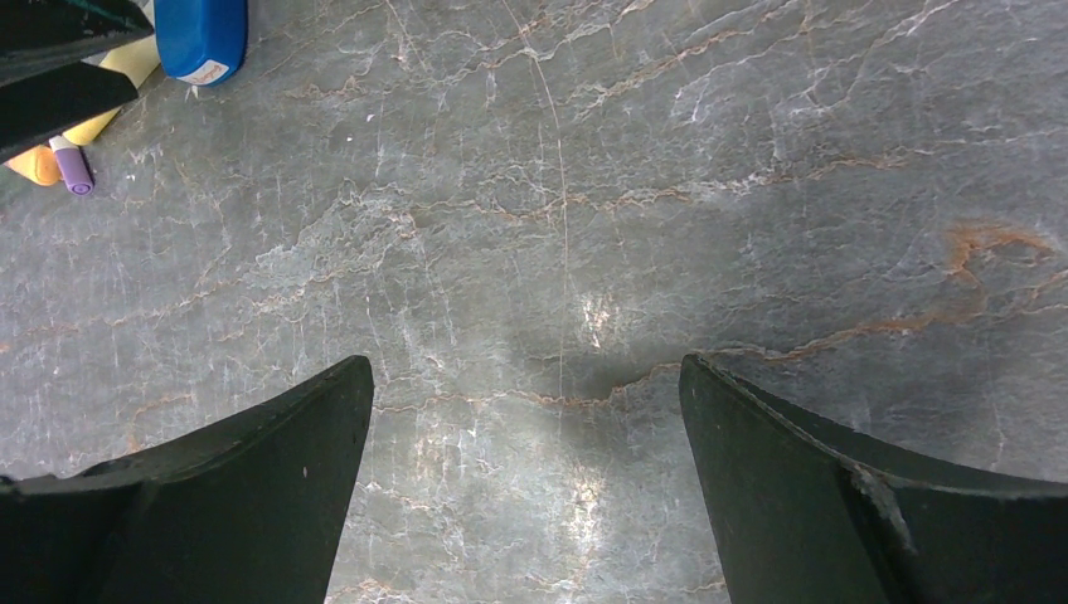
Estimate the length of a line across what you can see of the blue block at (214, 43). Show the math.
Real span ~ 4.5 cm
Edges: (156, 43), (247, 43)
Apparent span = 247 - 156 = 91 px
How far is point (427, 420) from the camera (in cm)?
20.0
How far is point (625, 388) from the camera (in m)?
0.164
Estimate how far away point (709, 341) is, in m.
0.152
